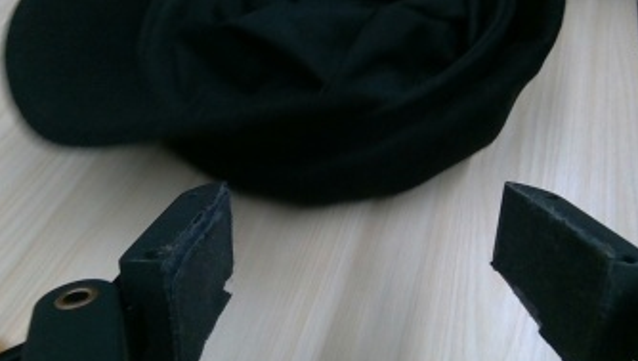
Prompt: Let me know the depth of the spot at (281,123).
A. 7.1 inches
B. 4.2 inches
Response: A.

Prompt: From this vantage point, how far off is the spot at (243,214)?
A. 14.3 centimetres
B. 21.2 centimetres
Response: B.

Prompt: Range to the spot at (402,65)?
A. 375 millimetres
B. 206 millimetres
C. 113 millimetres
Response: B.

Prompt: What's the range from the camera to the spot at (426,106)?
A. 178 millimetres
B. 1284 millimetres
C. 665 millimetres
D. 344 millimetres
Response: A.

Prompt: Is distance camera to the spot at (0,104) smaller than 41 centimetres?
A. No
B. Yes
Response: B.

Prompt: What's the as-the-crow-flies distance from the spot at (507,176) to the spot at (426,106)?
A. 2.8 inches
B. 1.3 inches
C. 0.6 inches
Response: A.

